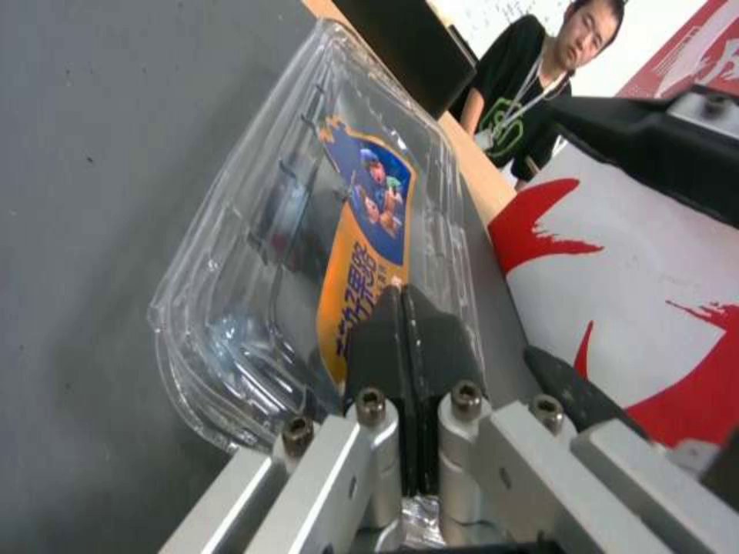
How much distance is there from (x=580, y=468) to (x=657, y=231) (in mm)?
255

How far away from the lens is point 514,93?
5.810ft

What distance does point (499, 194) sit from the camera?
0.63 meters

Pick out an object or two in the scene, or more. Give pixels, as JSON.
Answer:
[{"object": "lid", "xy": [362, 224]}]

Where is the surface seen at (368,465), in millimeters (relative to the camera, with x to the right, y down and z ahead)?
(0, 33, 91)

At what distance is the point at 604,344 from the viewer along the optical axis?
0.27 metres

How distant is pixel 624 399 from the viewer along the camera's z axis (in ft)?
0.81

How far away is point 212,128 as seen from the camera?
6.52 inches

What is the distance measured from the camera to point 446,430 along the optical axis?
3.66 inches

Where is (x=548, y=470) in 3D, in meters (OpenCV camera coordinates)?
(0.035, 0.027, 0.073)

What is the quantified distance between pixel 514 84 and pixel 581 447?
1.93 m

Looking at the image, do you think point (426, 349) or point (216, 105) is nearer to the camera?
point (426, 349)

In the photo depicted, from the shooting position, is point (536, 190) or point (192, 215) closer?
point (192, 215)

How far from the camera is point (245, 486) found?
0.260 feet

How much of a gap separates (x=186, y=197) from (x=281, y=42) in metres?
0.18

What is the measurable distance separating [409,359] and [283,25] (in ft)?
0.86

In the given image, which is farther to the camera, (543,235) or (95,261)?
(543,235)

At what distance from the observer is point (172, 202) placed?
13.0cm
